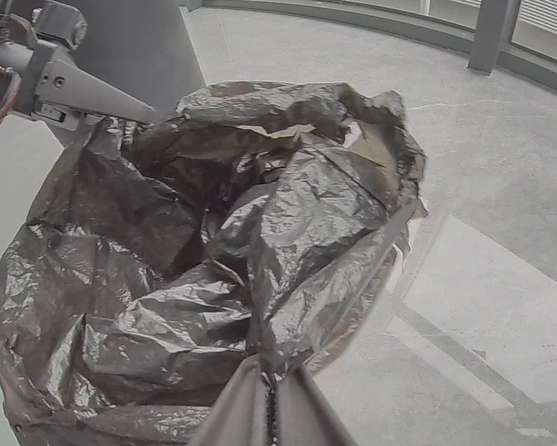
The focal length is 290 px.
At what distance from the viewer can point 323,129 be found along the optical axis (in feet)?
0.434

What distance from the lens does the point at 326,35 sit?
832mm

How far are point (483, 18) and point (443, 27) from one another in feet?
0.604

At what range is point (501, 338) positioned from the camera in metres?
0.293

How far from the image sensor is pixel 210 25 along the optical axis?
1121 millimetres

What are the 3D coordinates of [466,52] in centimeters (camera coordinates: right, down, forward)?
(53.7, -46.7, 64.7)

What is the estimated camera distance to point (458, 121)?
1.667 feet

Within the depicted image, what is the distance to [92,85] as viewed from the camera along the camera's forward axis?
14.5 cm

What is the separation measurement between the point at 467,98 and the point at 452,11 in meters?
0.360

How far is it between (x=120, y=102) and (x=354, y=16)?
0.976m

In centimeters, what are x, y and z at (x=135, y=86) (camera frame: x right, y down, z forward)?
(-22.0, -20.7, 38.4)

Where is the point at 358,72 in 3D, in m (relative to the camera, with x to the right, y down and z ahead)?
(0.206, -0.378, 0.664)

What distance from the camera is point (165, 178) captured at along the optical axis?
0.170 m

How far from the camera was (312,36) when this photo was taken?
84.1cm

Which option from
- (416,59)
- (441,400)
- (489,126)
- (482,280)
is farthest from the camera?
(416,59)

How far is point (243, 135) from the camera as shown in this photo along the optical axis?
0.144 metres

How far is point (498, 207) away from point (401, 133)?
0.393 metres

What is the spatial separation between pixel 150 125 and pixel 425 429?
15.21 inches

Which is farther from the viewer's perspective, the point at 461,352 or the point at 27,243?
the point at 461,352

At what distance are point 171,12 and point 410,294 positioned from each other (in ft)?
1.821

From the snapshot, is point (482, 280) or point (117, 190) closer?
point (117, 190)

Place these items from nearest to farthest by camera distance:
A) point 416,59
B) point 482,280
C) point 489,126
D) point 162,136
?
point 162,136 → point 482,280 → point 489,126 → point 416,59

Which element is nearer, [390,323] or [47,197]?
[47,197]
